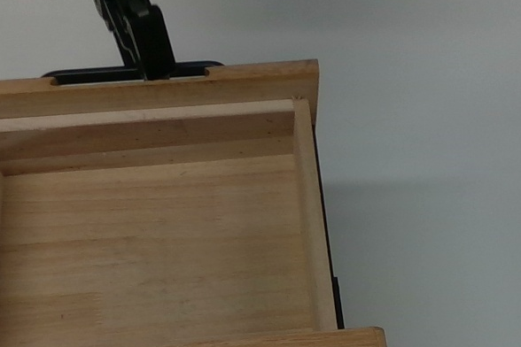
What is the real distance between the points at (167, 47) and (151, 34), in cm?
1.5
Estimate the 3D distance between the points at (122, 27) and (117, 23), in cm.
0.5
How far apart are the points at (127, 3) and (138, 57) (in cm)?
4.7
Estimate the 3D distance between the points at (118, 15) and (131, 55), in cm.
9.8
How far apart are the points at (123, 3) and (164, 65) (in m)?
0.057
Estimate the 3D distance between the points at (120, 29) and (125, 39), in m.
0.009
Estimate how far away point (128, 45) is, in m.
0.658
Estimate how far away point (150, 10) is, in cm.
61.8
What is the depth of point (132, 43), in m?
0.659
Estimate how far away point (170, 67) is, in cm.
65.5
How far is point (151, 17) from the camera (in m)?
0.618
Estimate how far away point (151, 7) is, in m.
0.618
